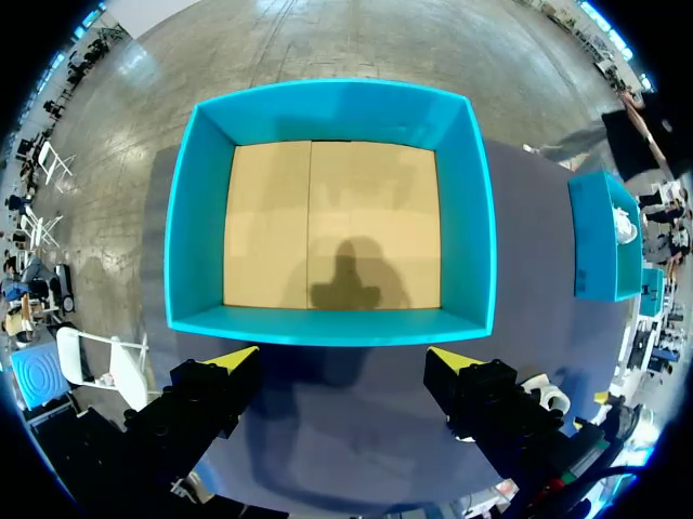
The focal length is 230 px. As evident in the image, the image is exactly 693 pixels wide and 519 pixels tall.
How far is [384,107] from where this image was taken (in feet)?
0.83

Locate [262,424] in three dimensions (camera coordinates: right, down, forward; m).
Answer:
(-0.158, 0.309, 0.344)

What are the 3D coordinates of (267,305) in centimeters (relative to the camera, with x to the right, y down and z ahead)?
(-11.9, 6.3, 34.1)

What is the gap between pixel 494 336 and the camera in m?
0.35

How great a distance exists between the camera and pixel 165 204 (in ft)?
1.15

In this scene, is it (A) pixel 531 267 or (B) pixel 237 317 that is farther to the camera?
(A) pixel 531 267

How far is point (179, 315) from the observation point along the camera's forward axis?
22.1 cm

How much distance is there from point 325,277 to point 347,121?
23.8 cm

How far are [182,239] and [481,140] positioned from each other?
15.19 inches

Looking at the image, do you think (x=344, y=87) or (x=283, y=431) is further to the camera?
(x=283, y=431)

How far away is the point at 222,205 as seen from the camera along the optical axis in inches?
13.00

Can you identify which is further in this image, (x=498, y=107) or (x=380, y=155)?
(x=498, y=107)

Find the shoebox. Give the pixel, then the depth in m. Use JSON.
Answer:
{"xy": [335, 212], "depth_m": 0.344}

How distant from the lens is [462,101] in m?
0.21

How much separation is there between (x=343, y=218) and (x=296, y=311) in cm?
15.6

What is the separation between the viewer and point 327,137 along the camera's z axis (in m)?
0.34

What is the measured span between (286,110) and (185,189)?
17.3 centimetres

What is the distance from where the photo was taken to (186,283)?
0.795 feet
